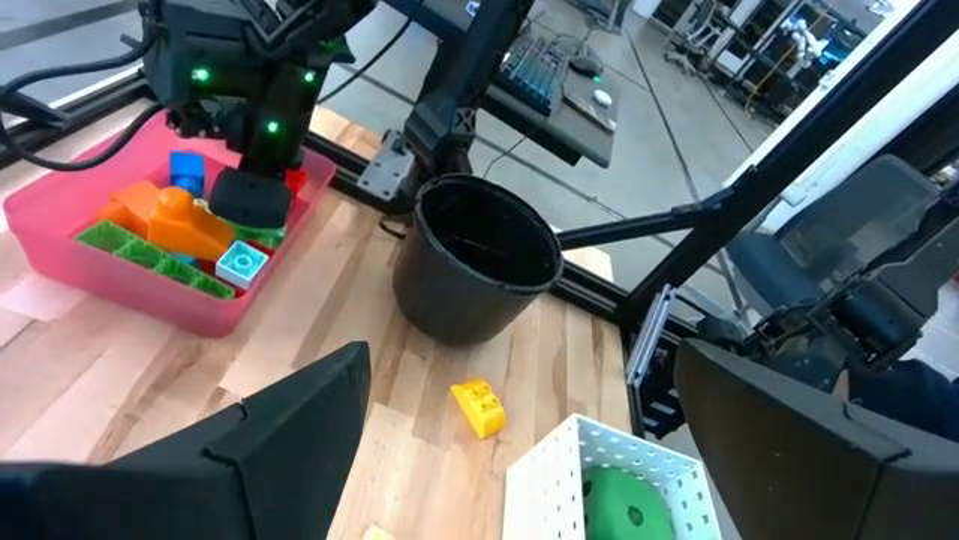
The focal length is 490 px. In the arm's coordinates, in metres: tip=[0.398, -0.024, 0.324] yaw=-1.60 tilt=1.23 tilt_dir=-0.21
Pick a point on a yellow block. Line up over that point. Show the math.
Yellow block: pixel (481, 405)
Where the gripper would land: below the picture
Offset right in the picture ≈ 0.145 m
Offset up in the picture ≈ 0.214 m
Picture right, in the arm's axes = (cos(yaw), sin(yaw)) = (cos(-1.60), sin(-1.60)) = (-0.029, -1.000)
Picture up, in the arm's axes = (-sin(yaw), cos(yaw)) = (1.000, -0.029)
Move = offset right × picture right + offset up × picture up = 0.145 × (-0.029, -1.000) + 0.214 × (1.000, -0.029) = (0.210, -0.151) m
Goal = tip + move = (0.398, -0.024) + (0.210, -0.151) = (0.608, -0.175) m
Distance to move = √(0.210² + (-0.151)²) = 0.259 m
Lined up to begin with (within 0.02 m)? 0.259 ≥ 0.02, so no
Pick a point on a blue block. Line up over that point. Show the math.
Blue block: pixel (241, 263)
Where the gripper would land: below the picture
Offset right in the picture ≈ -0.117 m
Offset up in the picture ≈ 0.261 m
Picture right, in the arm's axes = (cos(yaw), sin(yaw)) = (cos(-1.60), sin(-1.60)) = (-0.029, -1.000)
Picture up, in the arm's axes = (-sin(yaw), cos(yaw)) = (1.000, -0.029)
Move = offset right × picture right + offset up × picture up = -0.117 × (-0.029, -1.000) + 0.261 × (1.000, -0.029) = (0.264, 0.109) m
Goal = tip + move = (0.398, -0.024) + (0.264, 0.109) = (0.662, 0.085) m
Distance to move = √(0.264² + 0.109²) = 0.286 m
Lined up to begin with (within 0.02 m)? 0.286 ≥ 0.02, so no
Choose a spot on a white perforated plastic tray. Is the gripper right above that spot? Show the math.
White perforated plastic tray: pixel (541, 488)
Where the gripper would land: below the picture
Offset right in the picture ≈ 0.178 m
Offset up in the picture ≈ 0.115 m
Picture right, in the arm's axes = (cos(yaw), sin(yaw)) = (cos(-1.60), sin(-1.60)) = (-0.029, -1.000)
Picture up, in the arm's axes = (-sin(yaw), cos(yaw)) = (1.000, -0.029)
Move = offset right × picture right + offset up × picture up = 0.178 × (-0.029, -1.000) + 0.115 × (1.000, -0.029) = (0.110, -0.181) m
Goal = tip + move = (0.398, -0.024) + (0.110, -0.181) = (0.508, -0.205) m
Distance to move = √(0.110² + (-0.181)²) = 0.212 m
Lined up (within 0.02 m)? 0.212 ≥ 0.02, so no
